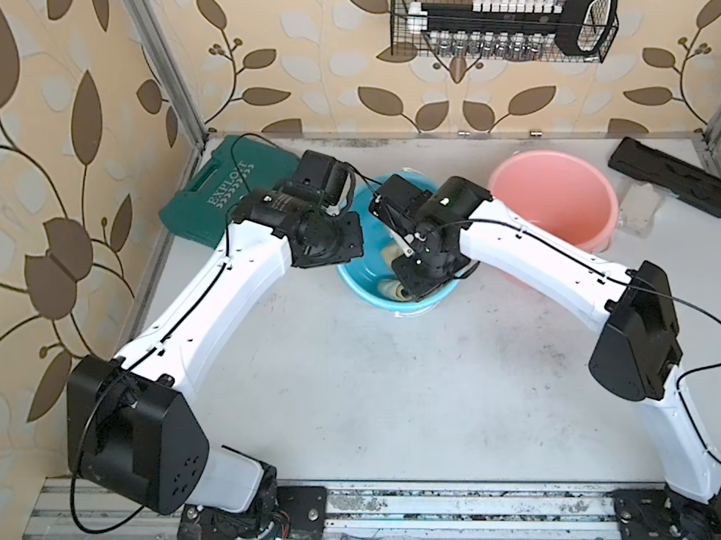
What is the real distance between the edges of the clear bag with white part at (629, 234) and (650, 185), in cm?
12.0
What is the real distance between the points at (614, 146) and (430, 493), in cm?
79.2
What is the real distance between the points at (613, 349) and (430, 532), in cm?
42.2
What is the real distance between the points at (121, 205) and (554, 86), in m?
0.89
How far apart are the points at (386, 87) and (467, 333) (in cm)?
54.3
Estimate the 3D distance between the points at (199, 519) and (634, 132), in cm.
111.5
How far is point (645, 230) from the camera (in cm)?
104.6
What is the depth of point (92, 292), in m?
0.89
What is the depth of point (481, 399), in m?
0.86
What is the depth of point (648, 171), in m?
1.15
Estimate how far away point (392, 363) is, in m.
0.90
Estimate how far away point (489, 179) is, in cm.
91.9
